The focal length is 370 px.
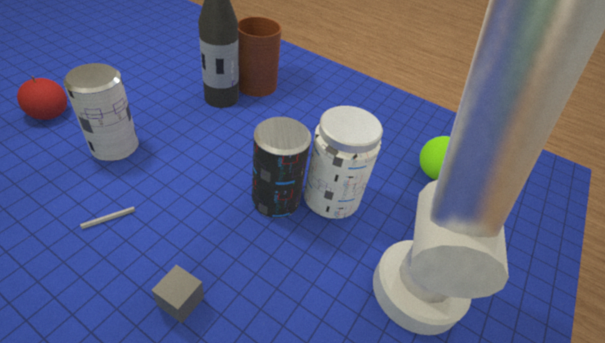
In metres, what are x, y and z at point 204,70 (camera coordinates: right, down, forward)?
(-0.159, -0.163, 0.593)

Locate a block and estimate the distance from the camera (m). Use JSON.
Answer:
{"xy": [179, 293], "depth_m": 0.361}

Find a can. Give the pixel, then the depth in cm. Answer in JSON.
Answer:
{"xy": [279, 166], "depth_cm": 41.1}

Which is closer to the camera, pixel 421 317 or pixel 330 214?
pixel 421 317

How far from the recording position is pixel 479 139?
25.2cm

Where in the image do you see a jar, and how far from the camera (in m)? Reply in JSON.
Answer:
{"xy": [342, 160], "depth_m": 0.414}

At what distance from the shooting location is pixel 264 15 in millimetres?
2629

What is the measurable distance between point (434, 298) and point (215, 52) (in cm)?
44.9

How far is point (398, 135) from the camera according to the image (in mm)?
640

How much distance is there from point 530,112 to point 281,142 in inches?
9.49

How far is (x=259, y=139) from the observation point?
0.41m

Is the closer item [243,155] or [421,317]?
[421,317]

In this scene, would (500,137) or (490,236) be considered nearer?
(500,137)

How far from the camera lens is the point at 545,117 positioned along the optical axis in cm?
22.9

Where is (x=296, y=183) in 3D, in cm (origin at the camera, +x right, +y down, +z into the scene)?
(-0.8, 1.4, 44.3)

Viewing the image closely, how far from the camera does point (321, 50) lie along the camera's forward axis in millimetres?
2361

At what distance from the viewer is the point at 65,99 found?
0.56 m

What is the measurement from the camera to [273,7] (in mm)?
2734

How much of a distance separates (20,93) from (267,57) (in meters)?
0.37

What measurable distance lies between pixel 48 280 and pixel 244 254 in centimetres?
21.3
